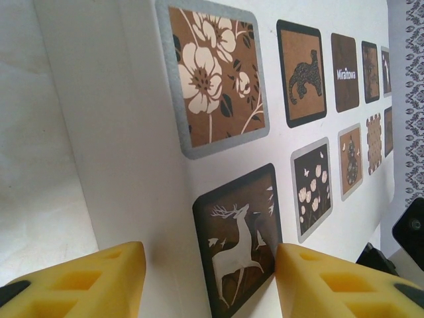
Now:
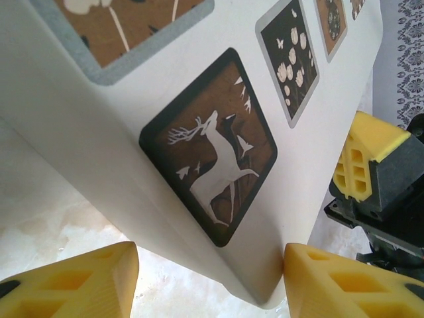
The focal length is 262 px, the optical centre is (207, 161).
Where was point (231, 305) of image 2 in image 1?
out of view
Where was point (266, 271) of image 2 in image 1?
out of view
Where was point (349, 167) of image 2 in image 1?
hidden
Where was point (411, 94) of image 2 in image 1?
[420, 104]
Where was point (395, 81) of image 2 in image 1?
[403, 91]
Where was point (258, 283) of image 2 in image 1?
out of view
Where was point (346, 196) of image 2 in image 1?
hidden
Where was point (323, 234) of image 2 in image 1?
hidden
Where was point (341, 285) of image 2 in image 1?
on the gripper
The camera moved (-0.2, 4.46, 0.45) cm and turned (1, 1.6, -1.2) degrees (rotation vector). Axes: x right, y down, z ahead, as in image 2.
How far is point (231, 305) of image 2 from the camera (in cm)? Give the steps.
In image 1: out of view, so can't triangulate
Depth ≈ 20.9 cm
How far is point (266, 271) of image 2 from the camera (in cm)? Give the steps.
In image 1: out of view, so can't triangulate
Depth ≈ 8.6 cm
